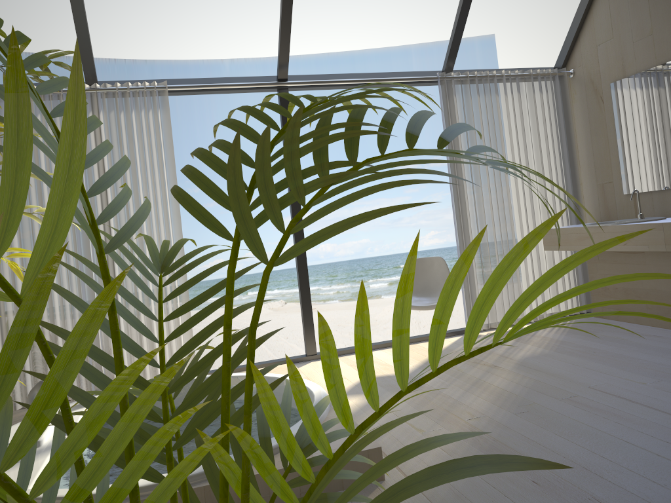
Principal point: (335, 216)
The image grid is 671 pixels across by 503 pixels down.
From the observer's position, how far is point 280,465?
208cm

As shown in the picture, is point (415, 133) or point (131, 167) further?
point (131, 167)

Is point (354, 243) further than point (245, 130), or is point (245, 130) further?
point (354, 243)

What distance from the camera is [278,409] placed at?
0.53 m

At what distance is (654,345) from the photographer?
3.67 metres

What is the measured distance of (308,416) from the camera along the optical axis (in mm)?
541

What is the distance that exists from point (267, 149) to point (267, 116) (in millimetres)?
110

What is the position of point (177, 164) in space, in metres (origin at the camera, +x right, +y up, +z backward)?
(-3.84, 1.26, -14.07)

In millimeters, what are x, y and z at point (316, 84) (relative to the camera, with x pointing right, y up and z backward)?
(-139, 985, -4328)

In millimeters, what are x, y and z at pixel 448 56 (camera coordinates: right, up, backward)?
(903, 1279, -4634)

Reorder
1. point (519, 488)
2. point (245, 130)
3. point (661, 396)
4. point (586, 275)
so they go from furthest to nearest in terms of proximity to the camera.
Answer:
1. point (586, 275)
2. point (661, 396)
3. point (519, 488)
4. point (245, 130)

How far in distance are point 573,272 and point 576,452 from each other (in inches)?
113

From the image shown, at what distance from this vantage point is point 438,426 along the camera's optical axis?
2651 mm

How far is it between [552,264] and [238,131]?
4.54m

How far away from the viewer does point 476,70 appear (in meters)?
4.87

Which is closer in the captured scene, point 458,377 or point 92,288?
point 92,288

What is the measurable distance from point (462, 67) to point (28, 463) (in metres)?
15.4

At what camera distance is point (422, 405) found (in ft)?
9.80

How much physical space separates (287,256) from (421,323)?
1474 centimetres

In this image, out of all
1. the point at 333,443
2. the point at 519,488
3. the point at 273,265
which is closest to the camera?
the point at 273,265

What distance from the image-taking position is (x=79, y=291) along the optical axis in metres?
3.83

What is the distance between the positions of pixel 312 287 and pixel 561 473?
502 inches

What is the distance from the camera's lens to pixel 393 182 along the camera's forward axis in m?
0.52
